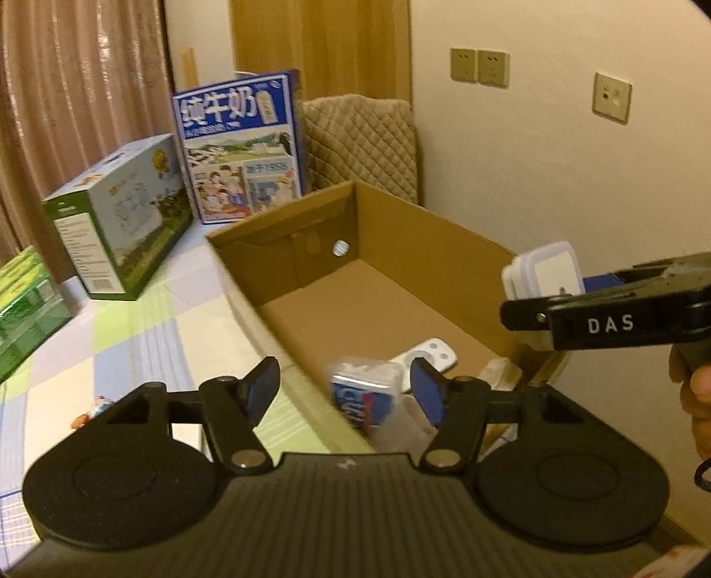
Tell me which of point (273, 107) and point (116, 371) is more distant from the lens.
point (273, 107)
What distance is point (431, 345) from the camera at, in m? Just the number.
0.348
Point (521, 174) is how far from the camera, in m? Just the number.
0.693
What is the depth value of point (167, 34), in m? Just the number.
0.893
